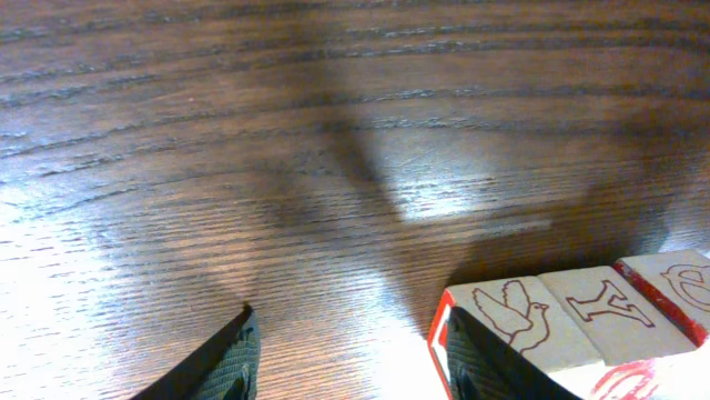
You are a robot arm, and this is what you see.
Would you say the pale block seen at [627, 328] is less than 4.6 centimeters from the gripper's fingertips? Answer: No.
